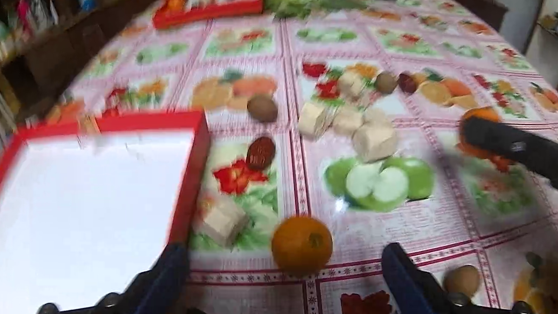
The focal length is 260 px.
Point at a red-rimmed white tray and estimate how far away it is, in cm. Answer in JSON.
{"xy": [79, 213], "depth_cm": 15.5}
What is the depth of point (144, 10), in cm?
101.9
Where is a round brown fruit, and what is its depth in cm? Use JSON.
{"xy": [262, 107], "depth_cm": 20.7}
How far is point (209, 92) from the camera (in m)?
0.253
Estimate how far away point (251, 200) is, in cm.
17.4
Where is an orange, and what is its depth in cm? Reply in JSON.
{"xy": [303, 241], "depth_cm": 12.6}
